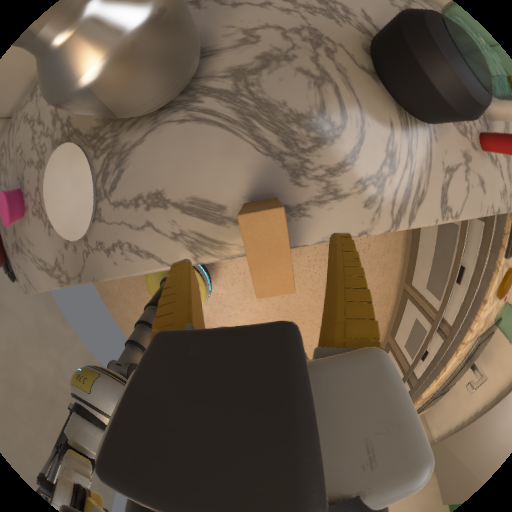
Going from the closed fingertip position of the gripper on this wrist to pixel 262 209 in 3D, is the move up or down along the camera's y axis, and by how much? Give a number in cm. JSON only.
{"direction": "up", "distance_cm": 6.2}

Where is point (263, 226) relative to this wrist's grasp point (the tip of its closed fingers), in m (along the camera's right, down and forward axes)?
(0.005, -0.041, 0.073)

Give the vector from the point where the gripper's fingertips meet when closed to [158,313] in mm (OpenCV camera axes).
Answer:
(-58, 28, -74)

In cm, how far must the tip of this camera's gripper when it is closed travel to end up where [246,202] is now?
18.6

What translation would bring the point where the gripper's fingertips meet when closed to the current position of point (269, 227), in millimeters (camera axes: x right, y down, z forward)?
(13, -40, 73)

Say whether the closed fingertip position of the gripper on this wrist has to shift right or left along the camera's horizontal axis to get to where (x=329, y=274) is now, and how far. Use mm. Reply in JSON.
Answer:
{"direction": "right", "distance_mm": 37}

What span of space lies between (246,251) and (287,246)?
0.054 metres

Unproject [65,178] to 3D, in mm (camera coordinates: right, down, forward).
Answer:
(-461, -187, 281)

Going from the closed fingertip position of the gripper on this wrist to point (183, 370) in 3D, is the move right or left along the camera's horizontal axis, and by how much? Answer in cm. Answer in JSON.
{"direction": "left", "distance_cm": 1.6}

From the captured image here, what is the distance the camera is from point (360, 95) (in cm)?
23.2

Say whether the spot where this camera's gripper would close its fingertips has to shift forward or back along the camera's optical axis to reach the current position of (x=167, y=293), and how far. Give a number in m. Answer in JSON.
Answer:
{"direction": "back", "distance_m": 0.055}

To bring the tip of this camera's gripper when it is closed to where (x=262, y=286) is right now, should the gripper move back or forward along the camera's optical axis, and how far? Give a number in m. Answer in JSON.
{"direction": "forward", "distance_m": 0.109}

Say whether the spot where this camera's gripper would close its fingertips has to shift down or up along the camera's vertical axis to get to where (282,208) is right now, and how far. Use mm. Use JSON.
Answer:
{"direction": "up", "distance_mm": 62}

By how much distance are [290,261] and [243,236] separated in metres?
0.072

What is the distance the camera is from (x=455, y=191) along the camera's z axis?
28.3cm

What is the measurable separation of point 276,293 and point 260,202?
0.142 metres

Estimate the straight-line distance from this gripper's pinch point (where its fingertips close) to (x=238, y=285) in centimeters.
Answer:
131.8

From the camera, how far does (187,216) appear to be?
1.112 ft

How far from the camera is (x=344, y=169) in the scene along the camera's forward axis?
29.6 centimetres

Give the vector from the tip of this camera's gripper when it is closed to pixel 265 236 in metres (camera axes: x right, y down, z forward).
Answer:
(0.008, -0.029, 0.078)
